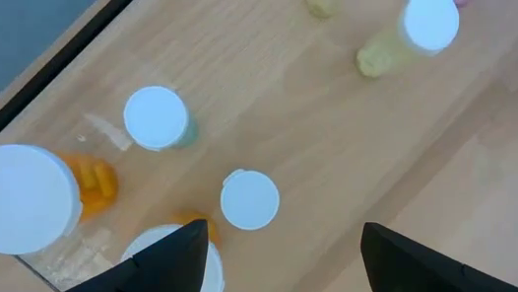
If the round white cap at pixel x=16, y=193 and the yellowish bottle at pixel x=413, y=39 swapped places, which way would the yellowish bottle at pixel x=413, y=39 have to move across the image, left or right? left
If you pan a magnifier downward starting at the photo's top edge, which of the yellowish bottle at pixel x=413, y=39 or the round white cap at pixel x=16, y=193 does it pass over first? the yellowish bottle
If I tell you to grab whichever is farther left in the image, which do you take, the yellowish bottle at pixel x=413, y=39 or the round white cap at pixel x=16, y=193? the round white cap
